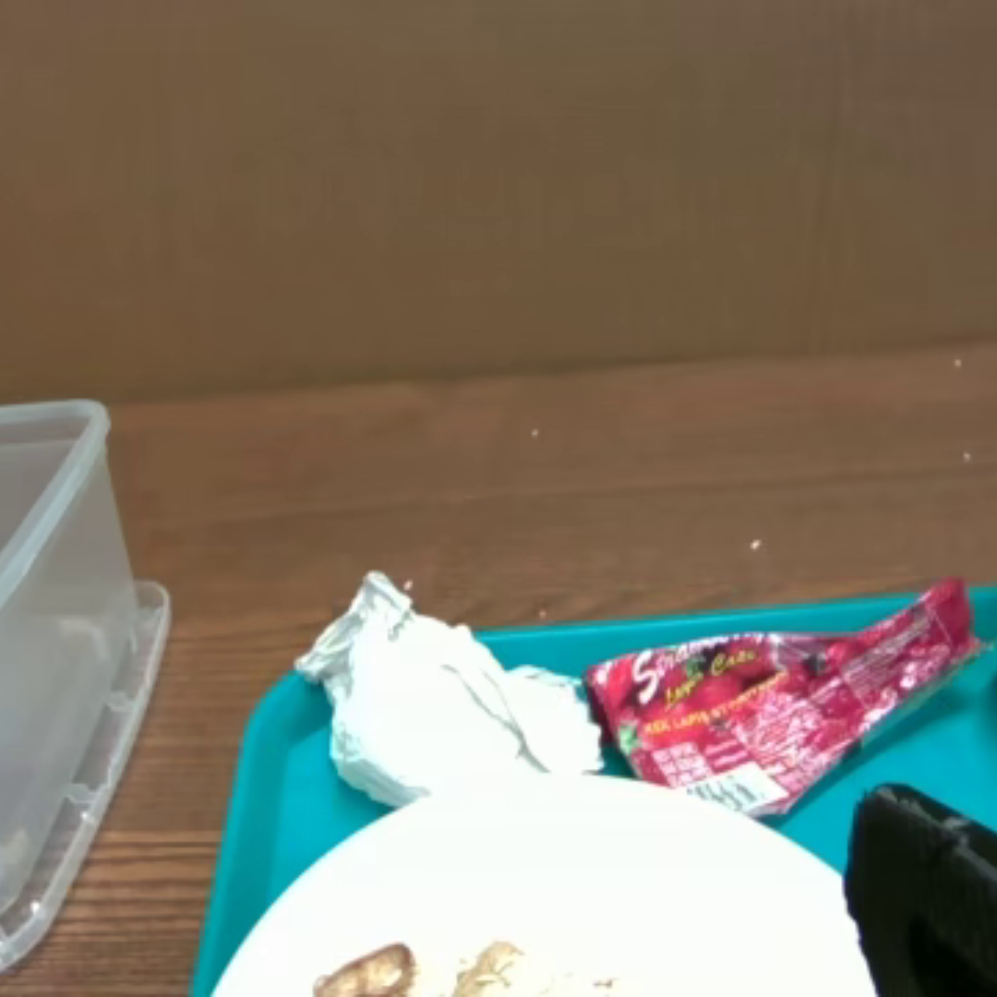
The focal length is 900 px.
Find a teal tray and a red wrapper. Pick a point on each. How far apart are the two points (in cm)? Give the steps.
Teal tray: at (965, 749), depth ~ 29.9 cm
Red wrapper: at (738, 715), depth ~ 30.3 cm
Gap across the image ~ 7.6 cm
Depth gap = 30.3 - 29.9 = 0.4 cm
Straight-line distance = sqrt(gap across the image**2 + depth gap**2) = sqrt(7.6**2 + 0.4**2) = 7.6 cm
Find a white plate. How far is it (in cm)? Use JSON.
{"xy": [596, 870], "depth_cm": 25.6}
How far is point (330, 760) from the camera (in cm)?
32.1
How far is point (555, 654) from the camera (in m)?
0.347
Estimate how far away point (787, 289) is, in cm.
57.6
